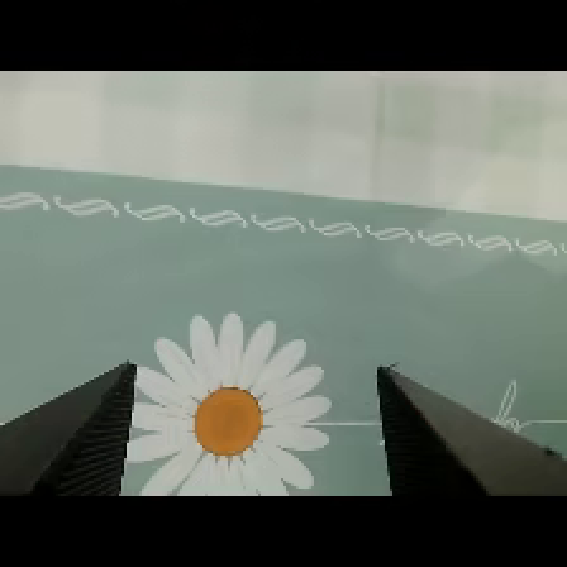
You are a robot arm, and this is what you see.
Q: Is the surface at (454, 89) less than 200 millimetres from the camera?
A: No
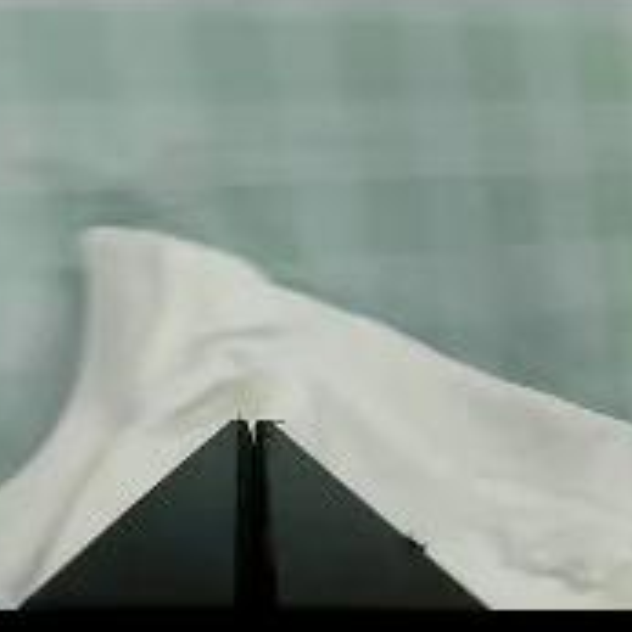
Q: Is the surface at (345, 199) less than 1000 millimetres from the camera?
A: Yes
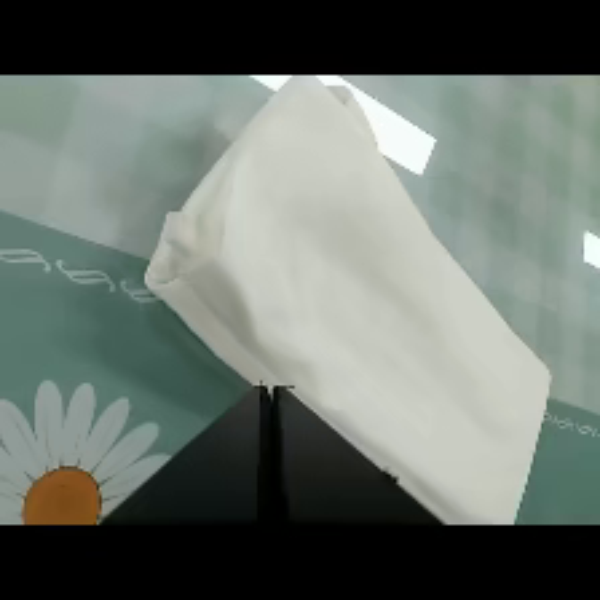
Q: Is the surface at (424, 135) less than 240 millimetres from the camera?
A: No
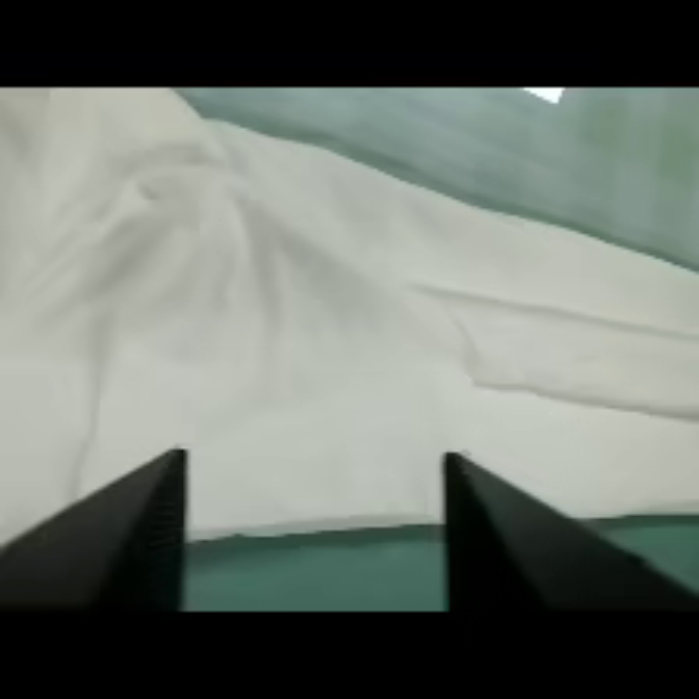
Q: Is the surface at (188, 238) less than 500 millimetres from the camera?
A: Yes
